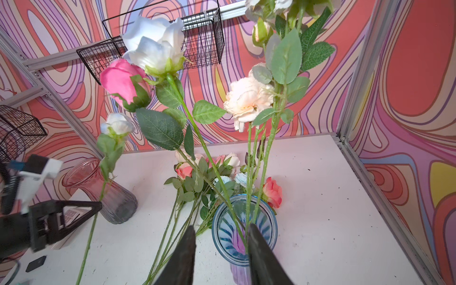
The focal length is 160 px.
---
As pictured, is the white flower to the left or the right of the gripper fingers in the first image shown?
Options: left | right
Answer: left
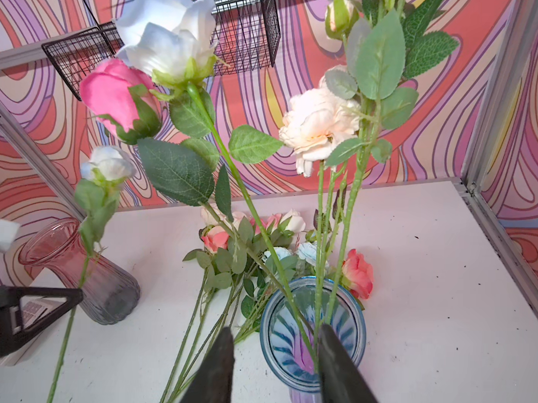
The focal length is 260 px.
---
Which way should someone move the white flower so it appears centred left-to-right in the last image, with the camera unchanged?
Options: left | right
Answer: right
